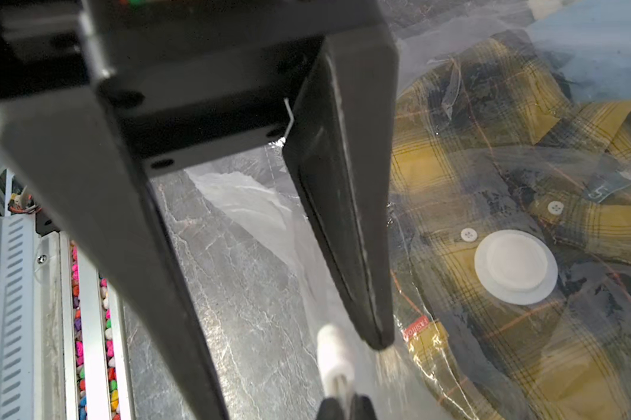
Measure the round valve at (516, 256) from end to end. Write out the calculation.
Physical size ≈ 5.6 cm
Endpoints: (516, 229), (516, 304)
Apparent size = 304 - 229 = 75 px
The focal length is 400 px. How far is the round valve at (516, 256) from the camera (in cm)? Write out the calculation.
Distance from the camera = focal length · physical size / apparent size = 400 · 5.6 / 75 = 29.9 cm
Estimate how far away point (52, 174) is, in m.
0.08
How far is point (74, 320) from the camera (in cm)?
40.2
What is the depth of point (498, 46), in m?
0.44
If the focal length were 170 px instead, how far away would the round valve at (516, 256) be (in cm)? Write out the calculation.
Distance from the camera = focal length · physical size / apparent size = 170 · 5.6 / 75 = 12.7 cm
